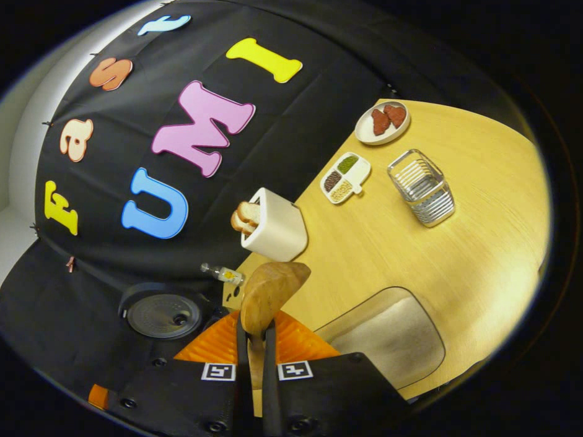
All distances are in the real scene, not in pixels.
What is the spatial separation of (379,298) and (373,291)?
25 mm

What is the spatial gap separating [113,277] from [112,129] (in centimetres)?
82.6

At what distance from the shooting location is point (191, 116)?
58.2 centimetres

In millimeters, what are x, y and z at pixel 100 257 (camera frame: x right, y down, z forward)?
(-931, 224, 628)

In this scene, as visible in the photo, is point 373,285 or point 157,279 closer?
point 373,285

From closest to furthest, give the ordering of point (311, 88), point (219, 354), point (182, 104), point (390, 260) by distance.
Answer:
1. point (219, 354)
2. point (390, 260)
3. point (182, 104)
4. point (311, 88)

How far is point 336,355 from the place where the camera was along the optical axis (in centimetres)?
7.5

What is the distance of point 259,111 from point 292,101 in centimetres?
13.8

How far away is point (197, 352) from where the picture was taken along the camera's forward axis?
2.75 inches

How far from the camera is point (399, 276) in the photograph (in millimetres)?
301

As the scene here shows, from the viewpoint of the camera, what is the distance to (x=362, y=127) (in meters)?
0.567

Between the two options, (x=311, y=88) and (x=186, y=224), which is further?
(x=186, y=224)

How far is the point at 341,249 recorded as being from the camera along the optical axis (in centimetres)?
45.7

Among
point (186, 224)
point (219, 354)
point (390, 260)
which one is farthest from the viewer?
point (186, 224)

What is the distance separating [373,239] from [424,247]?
0.125 metres

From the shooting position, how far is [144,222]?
71.9cm

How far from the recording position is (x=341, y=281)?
1.325 feet

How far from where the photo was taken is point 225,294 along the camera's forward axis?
0.869 m

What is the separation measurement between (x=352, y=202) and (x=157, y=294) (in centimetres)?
54.6

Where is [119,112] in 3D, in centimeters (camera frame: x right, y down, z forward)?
(-65.5, -50.6, 46.3)

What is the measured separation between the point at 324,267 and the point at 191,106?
0.753 m

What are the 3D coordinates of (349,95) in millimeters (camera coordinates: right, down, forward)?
(282, -595, 681)
